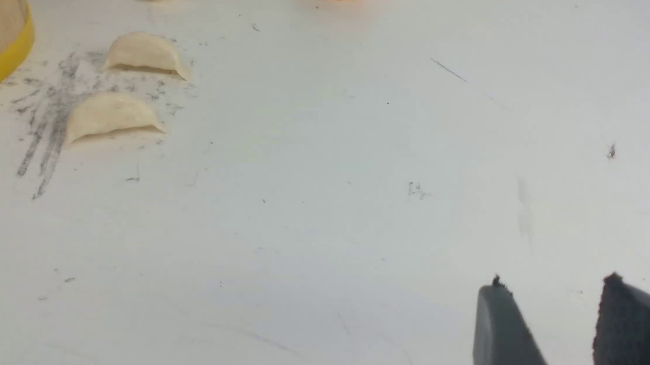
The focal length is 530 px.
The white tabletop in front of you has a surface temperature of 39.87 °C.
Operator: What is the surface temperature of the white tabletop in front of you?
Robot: The white tabletop's surface temperature is 39.87 °C.
Operator: What is the depth value of the spot at pixel [87, 129] in centimetres?
Robot: The camera sees the spot at pixel [87, 129] at a depth of 29.8 centimetres.
Operator: Need the farther of the white dumplings at [109, 116] and the spot at pixel [180, 359] from the camera.
Robot: Of the white dumplings at [109, 116] and the spot at pixel [180, 359], the one sitting further away is the white dumplings at [109, 116].
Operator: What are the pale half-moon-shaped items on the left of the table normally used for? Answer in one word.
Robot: Eating
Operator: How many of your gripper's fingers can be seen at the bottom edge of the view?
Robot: Two fingers
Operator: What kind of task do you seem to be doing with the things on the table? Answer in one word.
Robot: Sorting
Operator: Compared with the spot at pixel [442, 158], is the spot at pixel [129, 278] closer to the camera? Answer yes or no.
Robot: yes
